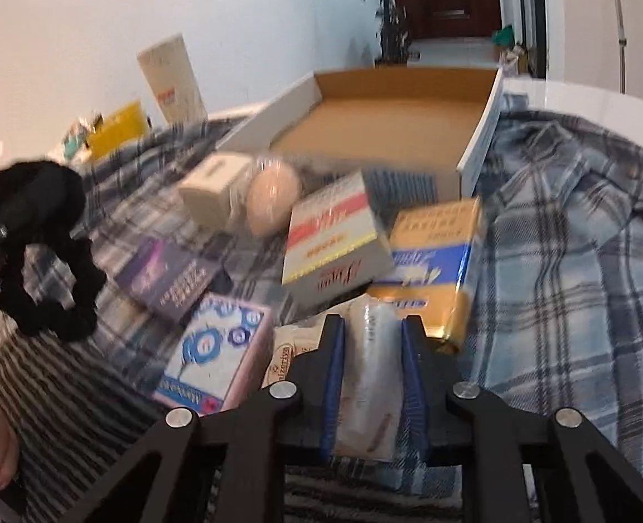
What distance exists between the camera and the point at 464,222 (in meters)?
0.162

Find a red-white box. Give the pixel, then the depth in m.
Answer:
(333, 233), 0.182 m

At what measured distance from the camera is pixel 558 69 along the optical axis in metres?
1.040

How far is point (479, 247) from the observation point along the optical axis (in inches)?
6.21

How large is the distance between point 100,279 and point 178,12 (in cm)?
112.5

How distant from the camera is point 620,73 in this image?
2.633ft

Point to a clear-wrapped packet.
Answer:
(372, 366)

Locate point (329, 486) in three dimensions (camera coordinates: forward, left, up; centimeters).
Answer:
(11.0, 0.0, -8.5)

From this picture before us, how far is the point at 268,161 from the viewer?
0.819ft

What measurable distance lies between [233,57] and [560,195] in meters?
1.301

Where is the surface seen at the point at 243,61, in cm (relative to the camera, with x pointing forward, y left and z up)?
(117.7, 33.4, 78.0)

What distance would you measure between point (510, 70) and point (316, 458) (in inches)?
113.77

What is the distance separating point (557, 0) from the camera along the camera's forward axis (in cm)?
82.4

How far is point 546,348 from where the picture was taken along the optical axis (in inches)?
5.10

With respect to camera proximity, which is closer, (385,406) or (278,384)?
(278,384)

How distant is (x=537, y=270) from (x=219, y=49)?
1282mm

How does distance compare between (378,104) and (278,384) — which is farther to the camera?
(378,104)

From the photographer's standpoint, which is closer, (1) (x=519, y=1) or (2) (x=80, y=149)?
(2) (x=80, y=149)

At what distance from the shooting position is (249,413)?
0.072 m

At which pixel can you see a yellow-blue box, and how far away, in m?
(434, 266), 0.156 m
